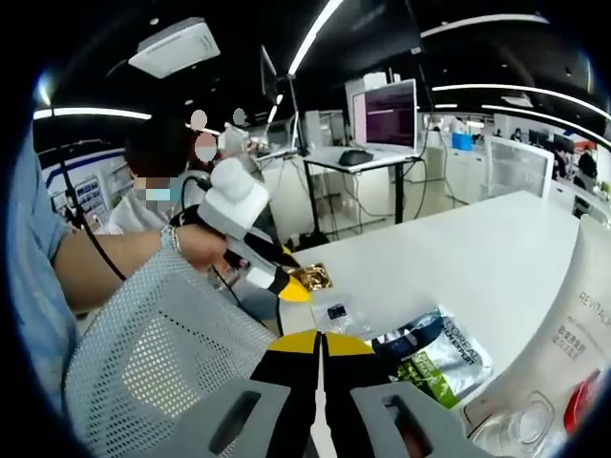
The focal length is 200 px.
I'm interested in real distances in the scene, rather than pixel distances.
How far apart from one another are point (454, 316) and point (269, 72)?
4.783 ft

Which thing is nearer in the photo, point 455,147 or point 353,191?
point 353,191

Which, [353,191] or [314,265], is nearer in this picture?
[314,265]

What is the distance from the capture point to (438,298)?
0.230 m

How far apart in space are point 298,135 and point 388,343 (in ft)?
4.532

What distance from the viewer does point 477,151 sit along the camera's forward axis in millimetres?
2075

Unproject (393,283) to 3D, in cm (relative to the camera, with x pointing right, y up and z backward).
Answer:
(11.0, -6.5, -27.3)

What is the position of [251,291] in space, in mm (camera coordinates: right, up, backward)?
(-106, -85, -305)

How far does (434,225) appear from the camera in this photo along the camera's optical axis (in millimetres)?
406

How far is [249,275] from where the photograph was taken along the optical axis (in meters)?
0.224

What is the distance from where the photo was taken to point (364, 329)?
0.214 meters

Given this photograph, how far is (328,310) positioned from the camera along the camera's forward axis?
25.1cm

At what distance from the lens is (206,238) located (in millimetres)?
209

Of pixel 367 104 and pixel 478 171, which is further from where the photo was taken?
pixel 478 171

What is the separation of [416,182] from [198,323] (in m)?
3.681

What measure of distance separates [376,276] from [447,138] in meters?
3.105

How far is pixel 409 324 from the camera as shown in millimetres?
204

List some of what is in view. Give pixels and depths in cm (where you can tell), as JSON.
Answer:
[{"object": "large white tube", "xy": [573, 324]}, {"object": "pouch", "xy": [435, 354], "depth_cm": 15.9}]
